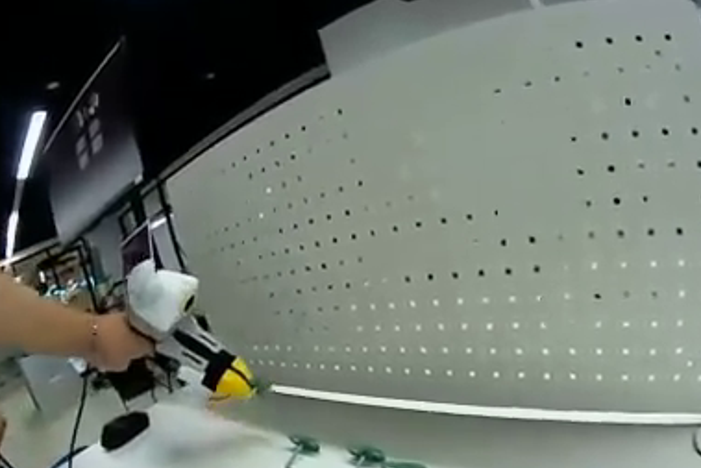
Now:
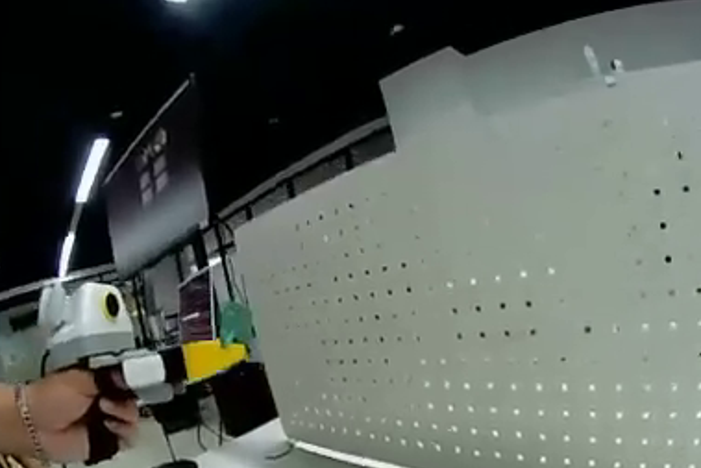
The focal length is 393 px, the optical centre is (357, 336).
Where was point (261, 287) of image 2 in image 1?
[194, 233]
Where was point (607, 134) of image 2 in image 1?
[513, 55]
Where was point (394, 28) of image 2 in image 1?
out of view
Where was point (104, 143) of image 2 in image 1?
[42, 116]
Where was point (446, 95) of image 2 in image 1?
[385, 39]
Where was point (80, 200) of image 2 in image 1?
[21, 177]
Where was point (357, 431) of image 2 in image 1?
[295, 364]
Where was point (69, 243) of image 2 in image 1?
[13, 222]
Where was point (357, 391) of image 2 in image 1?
[290, 323]
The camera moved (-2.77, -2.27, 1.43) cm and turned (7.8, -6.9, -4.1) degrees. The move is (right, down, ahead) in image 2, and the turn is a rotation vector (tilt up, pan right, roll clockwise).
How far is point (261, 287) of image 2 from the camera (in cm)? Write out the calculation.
Same point in image 1: (194, 233)
Lens distortion: too large to triangulate
Depth ≈ 58.6 cm
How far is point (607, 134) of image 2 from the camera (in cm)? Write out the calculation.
Same point in image 1: (513, 55)
Lens distortion: too large to triangulate
Depth ≈ 23.0 cm
